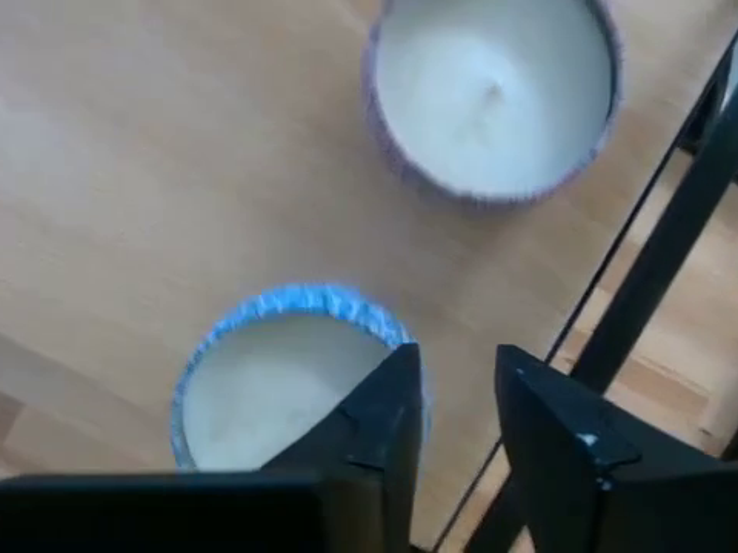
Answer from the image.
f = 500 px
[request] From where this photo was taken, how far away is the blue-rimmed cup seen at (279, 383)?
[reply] 0.127m
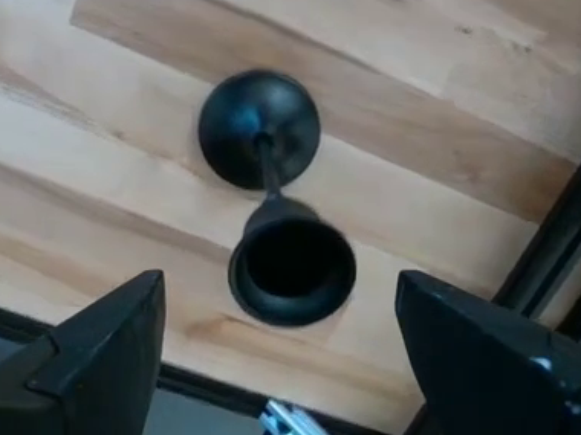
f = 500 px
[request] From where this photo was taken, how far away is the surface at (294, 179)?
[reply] 0.285m
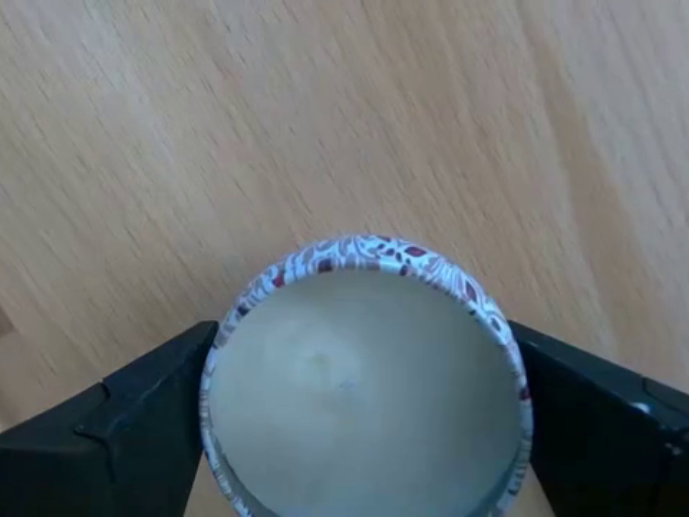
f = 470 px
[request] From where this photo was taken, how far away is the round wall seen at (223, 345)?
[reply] 0.080m
